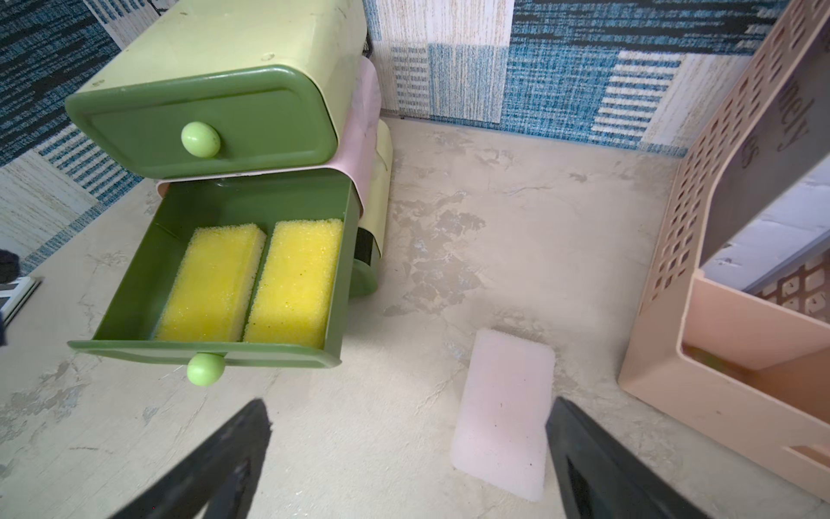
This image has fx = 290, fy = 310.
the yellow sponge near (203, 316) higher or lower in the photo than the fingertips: Higher.
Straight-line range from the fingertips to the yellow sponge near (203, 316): 25 centimetres.
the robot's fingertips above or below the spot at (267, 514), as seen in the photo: Above.
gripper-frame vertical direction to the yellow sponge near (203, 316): Down.
